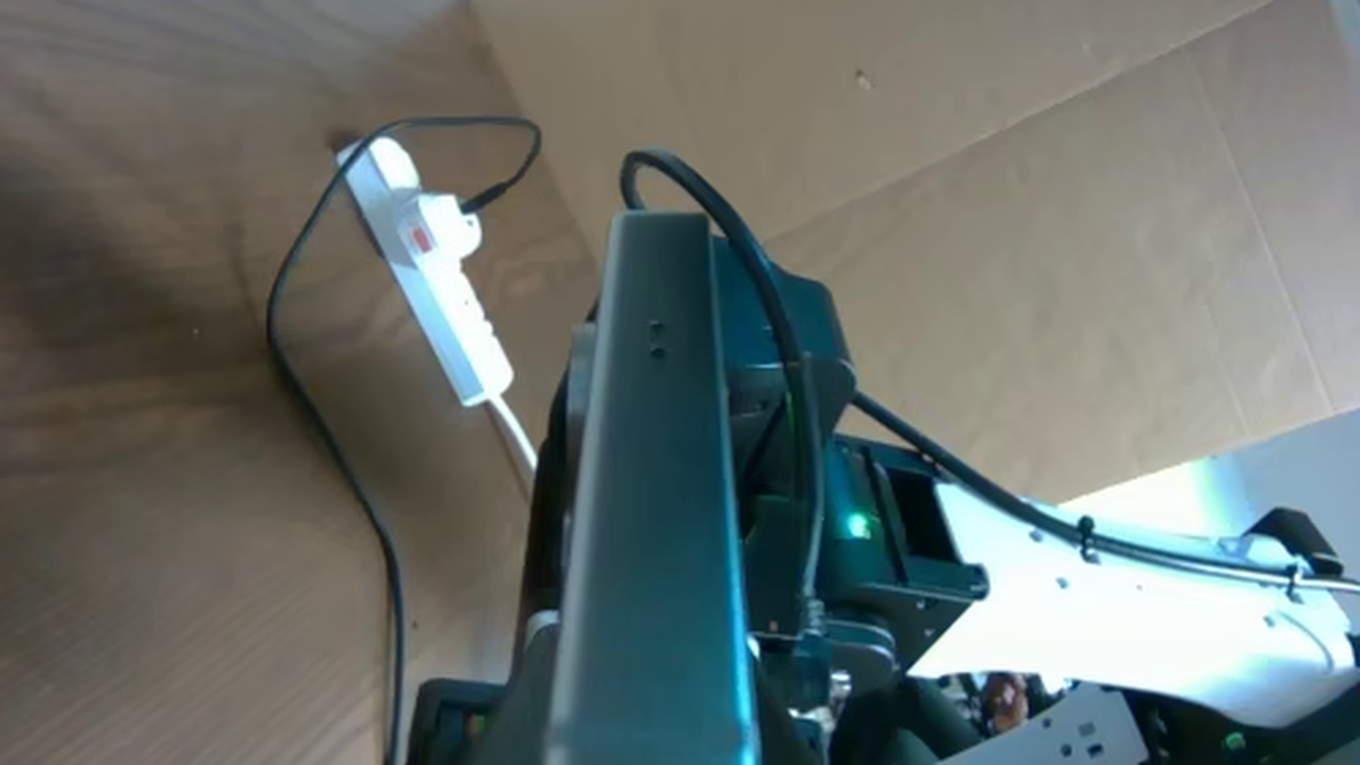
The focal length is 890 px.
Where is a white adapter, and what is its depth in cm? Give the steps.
Location: (425, 232)
Endpoints: (379, 140), (508, 385)
Size in the image = √((508 - 379)² + (385 - 140)²) = 277 px
Physical size ≈ 20.4 cm
Distance = focal length × physical size / size in the image = 890 × 20.4 / 277 = 65.5 cm
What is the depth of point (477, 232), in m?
0.667
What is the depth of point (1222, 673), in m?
0.330
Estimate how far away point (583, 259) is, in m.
1.055
